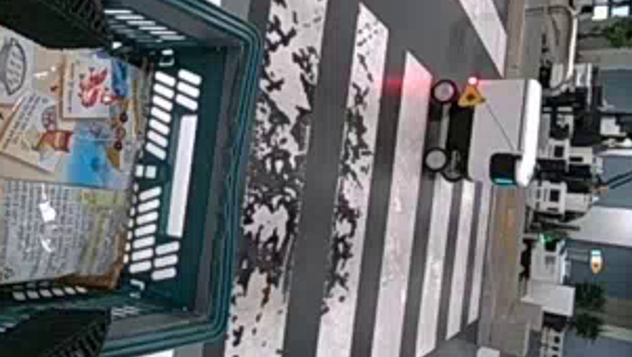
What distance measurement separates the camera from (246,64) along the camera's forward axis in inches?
11.68

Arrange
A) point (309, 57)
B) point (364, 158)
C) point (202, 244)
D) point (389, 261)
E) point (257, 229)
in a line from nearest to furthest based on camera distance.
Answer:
point (202, 244) < point (257, 229) < point (309, 57) < point (364, 158) < point (389, 261)

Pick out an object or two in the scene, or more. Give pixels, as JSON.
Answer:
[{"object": "beige plastic snack bag", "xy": [30, 229]}]

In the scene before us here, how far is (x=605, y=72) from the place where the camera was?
40.133 ft

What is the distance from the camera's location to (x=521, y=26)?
614.3 centimetres

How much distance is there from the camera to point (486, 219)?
5.749 meters

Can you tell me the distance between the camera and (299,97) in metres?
2.005

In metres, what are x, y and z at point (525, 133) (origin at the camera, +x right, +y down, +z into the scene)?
(1.430, -0.310, 3.225)

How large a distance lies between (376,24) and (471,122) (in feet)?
3.950

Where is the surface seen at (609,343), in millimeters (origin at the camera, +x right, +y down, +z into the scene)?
(6939, 3916, 11268)

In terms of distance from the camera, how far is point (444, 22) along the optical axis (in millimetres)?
3714

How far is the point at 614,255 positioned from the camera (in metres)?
11.612

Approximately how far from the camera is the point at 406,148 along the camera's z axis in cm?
317.3

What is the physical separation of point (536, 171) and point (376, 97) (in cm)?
661.6

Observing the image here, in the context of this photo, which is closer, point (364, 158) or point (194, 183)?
point (194, 183)

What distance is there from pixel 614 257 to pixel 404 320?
10.542m

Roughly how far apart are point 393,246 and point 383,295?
332 millimetres

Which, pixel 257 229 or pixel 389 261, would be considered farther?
pixel 389 261
